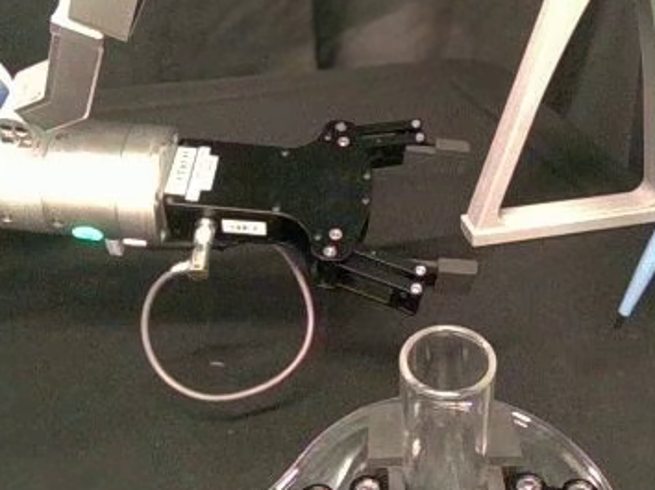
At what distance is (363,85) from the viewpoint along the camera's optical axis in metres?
0.740

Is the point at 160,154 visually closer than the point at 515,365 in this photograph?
Yes

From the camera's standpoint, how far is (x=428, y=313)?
448 millimetres

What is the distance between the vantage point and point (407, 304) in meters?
0.340

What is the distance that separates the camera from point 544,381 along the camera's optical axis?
1.325 feet

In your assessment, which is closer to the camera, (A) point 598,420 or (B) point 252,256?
(A) point 598,420

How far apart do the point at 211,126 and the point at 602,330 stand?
397 mm

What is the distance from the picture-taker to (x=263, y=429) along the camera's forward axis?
0.375 metres

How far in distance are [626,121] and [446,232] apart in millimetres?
419

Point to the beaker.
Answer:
(302, 474)

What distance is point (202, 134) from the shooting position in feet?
2.168

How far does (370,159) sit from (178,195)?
0.331 ft

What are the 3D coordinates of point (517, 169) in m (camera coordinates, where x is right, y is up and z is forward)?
(0.155, 0.062, 0.584)

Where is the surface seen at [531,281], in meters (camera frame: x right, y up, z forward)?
(0.134, -0.024, 0.472)

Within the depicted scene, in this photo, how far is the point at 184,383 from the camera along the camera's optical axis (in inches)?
15.83

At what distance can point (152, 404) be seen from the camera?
390 millimetres

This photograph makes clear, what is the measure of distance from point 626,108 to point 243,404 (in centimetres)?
62.1

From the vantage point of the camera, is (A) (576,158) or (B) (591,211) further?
(A) (576,158)
